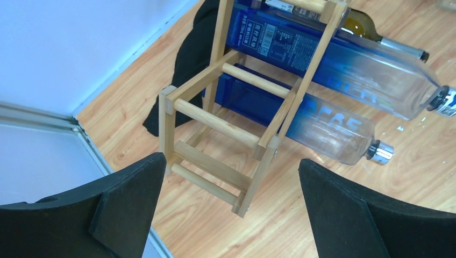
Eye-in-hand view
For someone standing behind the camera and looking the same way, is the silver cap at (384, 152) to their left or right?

right

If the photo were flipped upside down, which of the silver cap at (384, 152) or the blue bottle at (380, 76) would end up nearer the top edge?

the silver cap

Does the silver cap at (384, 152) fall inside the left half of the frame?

no

